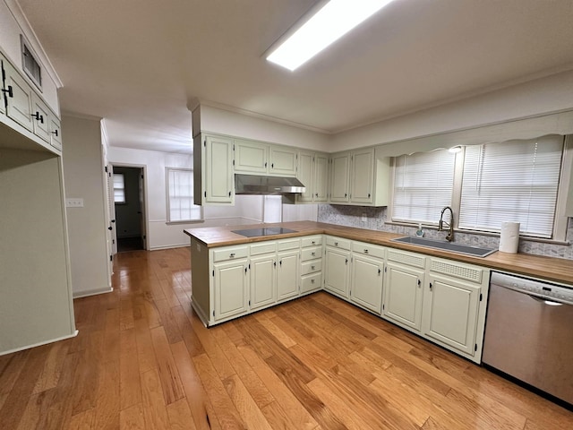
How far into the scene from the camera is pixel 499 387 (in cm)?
184

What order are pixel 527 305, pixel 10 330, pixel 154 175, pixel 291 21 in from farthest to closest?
pixel 154 175, pixel 10 330, pixel 527 305, pixel 291 21

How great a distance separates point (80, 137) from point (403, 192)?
4440 millimetres

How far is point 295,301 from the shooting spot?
3.24m

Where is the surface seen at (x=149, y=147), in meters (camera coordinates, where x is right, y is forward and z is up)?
(-3.05, 5.24, 1.51)

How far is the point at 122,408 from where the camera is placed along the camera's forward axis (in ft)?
5.24

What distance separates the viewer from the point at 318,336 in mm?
2463

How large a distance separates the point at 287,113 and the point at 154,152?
4198mm

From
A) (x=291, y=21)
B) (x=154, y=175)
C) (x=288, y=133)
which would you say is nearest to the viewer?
(x=291, y=21)

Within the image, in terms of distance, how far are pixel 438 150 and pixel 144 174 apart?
594cm

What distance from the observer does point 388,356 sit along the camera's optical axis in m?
2.18

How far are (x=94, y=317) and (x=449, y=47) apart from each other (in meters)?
4.28

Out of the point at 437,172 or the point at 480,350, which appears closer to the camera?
the point at 480,350

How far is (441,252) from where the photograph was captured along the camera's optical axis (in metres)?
2.25

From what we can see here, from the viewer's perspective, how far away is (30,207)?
7.07 feet

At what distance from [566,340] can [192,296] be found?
358 centimetres

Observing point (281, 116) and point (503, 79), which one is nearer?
point (503, 79)

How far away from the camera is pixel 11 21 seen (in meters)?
1.29

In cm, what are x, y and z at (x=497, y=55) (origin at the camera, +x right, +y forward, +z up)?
(152, 169, 115)

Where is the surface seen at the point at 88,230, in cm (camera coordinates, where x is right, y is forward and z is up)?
(-274, 324, -22)

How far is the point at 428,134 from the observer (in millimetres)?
2727

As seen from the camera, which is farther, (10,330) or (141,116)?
(141,116)

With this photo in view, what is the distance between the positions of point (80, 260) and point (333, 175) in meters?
3.92
